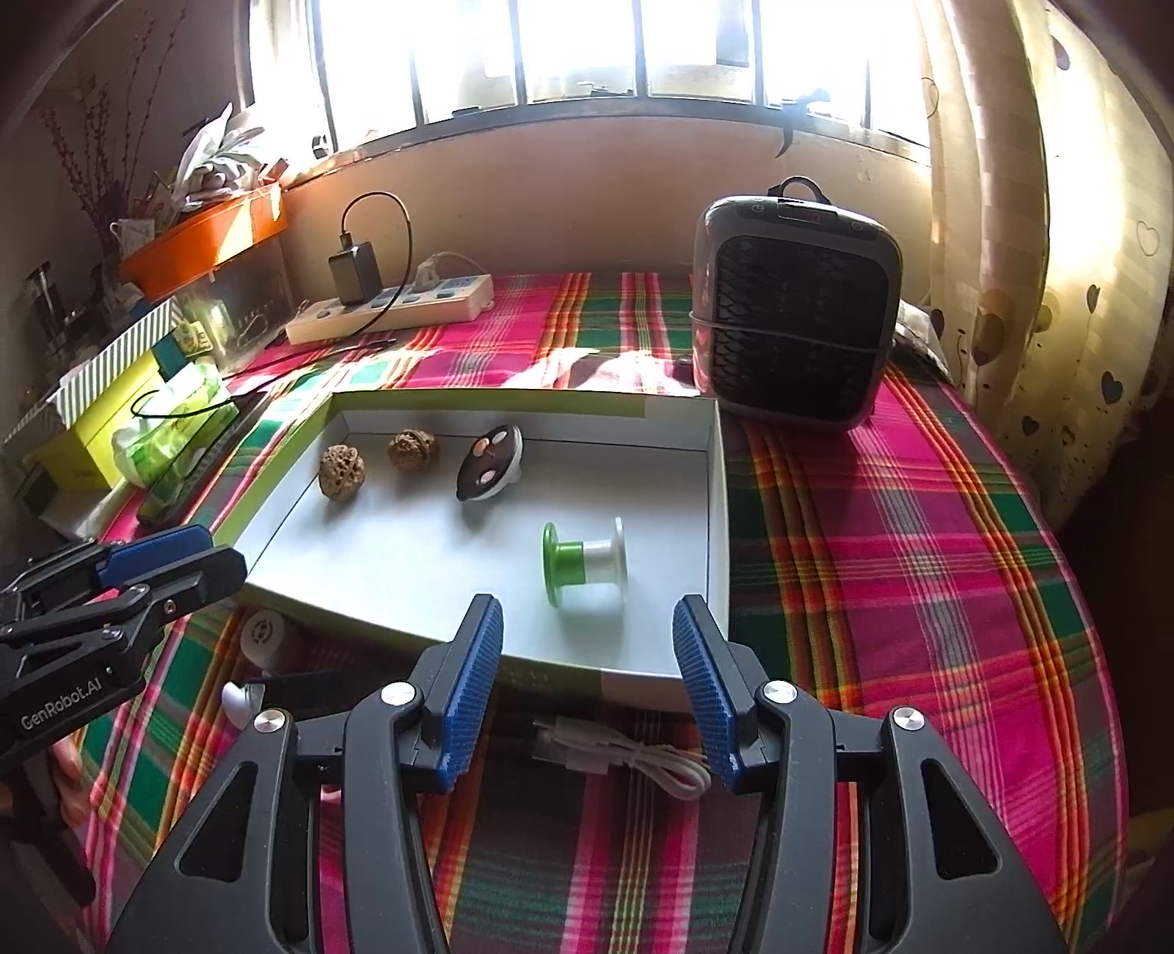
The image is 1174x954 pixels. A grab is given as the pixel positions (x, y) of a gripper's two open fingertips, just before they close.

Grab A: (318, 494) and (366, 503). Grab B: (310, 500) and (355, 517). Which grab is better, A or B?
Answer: A

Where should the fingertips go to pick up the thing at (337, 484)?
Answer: [[322, 527], [379, 452]]

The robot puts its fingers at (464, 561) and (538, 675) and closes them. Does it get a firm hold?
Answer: No

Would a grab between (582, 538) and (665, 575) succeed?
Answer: Yes

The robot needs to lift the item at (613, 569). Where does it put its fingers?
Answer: [[525, 572], [650, 563]]

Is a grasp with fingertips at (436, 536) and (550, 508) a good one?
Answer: No

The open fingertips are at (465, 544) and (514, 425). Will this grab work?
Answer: No

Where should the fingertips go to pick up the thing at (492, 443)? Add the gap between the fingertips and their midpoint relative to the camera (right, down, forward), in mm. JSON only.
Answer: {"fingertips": [[443, 480], [547, 474]], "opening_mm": 57, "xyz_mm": [-47, -8, 232]}

